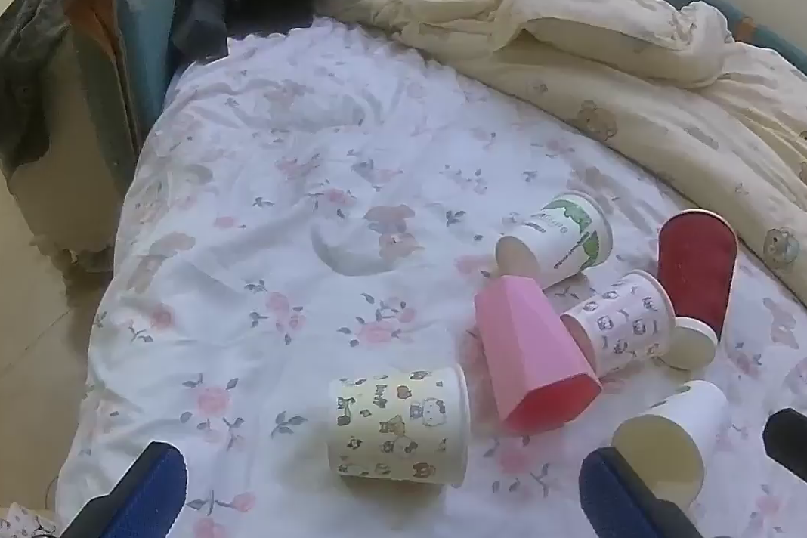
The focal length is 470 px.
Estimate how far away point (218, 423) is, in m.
0.259
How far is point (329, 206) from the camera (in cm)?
40.0
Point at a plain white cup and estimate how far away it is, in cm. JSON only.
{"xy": [670, 443], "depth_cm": 23.3}
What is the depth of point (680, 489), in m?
0.231
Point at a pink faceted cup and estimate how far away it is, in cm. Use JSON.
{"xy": [530, 353], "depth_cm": 26.7}
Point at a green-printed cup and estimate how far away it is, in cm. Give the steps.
Location: (557, 239)
Edges: (537, 211), (568, 277)
Size in pixels = sqrt((568 - 537)^2 + (277 - 211)^2) = 73 px
Actual size ≈ 5.7 cm
Depth = focal length * actual size / size in pixels = 470 * 5.7 / 73 = 36.7 cm
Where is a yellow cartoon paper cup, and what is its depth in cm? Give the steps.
Location: (398, 432)
Edges: (331, 420), (468, 425)
Size in pixels = sqrt((468 - 331)^2 + (425 - 420)^2) = 137 px
Actual size ≈ 6.8 cm
Depth = focal length * actual size / size in pixels = 470 * 6.8 / 137 = 23.3 cm
